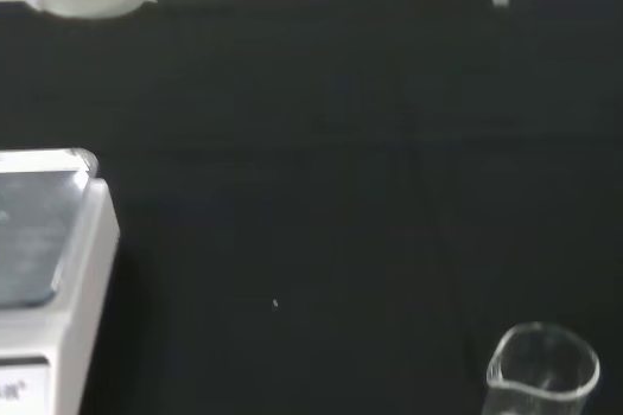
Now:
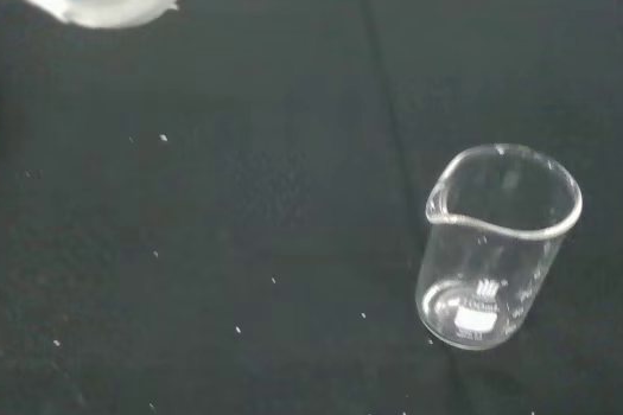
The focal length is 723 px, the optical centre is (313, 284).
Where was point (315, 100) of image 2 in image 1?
[388, 265]
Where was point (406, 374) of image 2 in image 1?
out of view
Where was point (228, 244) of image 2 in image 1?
[334, 391]
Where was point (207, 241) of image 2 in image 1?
[317, 389]
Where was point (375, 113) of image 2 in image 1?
[436, 274]
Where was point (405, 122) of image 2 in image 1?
[460, 281]
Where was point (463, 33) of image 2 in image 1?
[500, 200]
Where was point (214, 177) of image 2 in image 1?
[317, 335]
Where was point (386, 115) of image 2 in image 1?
[444, 276]
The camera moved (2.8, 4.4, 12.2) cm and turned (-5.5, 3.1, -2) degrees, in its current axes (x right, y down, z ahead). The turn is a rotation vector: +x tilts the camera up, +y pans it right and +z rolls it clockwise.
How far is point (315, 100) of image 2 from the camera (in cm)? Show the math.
Same point in image 1: (388, 265)
Lens distortion: small
Without the rotation = (388, 265) rotated by (5.5, -3.1, 2) degrees = (351, 197)
Disparity in y = 197 - 100 = 97 px
Pixels from centre = 197 - 284 = -87 px
Depth = (focal length * move down - pixels from centre * move ahead) / disparity = (723 * 4.4 - (-87) * 12.2) / 97 = (3181.2 - (-1061.4)) / 97 = 4242.6 / 97 = 43.7 cm
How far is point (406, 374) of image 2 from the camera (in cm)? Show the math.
Same point in image 1: out of view, so can't triangulate
Estimated depth ~ 31.4 cm
